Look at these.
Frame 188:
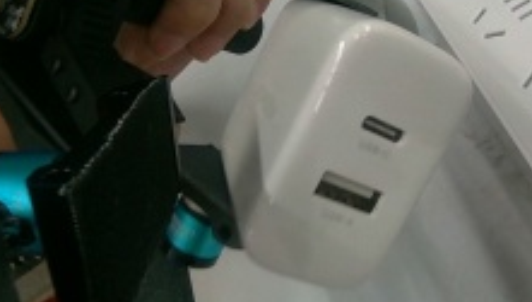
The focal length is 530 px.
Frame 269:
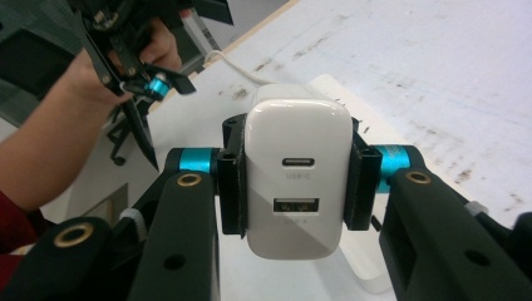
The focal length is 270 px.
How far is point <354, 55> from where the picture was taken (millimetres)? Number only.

362

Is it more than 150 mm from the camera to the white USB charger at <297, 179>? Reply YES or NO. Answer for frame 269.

NO

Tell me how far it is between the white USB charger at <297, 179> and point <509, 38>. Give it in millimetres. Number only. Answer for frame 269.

309

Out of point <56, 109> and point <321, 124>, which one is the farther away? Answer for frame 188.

point <56, 109>

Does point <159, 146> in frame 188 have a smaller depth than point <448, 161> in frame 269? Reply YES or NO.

YES

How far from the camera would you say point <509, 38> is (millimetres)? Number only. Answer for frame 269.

264

